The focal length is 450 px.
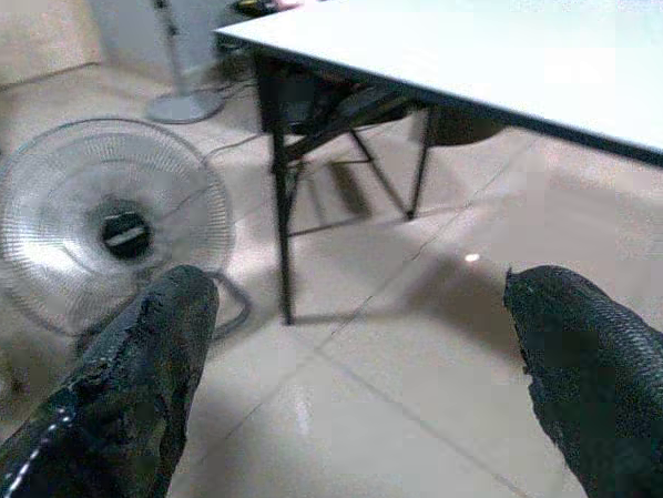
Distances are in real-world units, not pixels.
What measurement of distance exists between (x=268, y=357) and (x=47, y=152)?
581mm

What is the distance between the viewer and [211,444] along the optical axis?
2.835ft

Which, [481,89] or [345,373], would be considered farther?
[345,373]

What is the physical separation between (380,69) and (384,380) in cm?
65.1

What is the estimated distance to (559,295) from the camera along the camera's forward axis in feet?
0.27

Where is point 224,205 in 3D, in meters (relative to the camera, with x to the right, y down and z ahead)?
(-0.224, -0.091, 0.939)

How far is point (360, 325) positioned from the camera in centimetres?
103.5

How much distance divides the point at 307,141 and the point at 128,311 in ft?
2.50

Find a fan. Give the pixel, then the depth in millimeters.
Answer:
(111, 221), 801 millimeters

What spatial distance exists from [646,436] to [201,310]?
0.07 metres

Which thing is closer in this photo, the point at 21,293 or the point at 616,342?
the point at 616,342

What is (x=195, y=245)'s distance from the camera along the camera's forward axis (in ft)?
2.99

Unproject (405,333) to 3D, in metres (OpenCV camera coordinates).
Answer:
(0.165, 0.189, 1.013)

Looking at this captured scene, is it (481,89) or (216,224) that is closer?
(481,89)

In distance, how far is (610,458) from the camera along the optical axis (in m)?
0.07

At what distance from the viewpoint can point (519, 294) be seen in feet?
0.31

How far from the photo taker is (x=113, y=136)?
32.35 inches

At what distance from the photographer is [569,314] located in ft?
0.26
